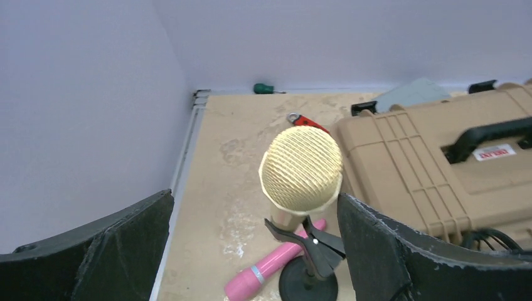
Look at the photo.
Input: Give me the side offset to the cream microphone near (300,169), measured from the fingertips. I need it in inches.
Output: Centering the tool tip on the cream microphone near (300,169) calls for a sideways translation of 1 in right.
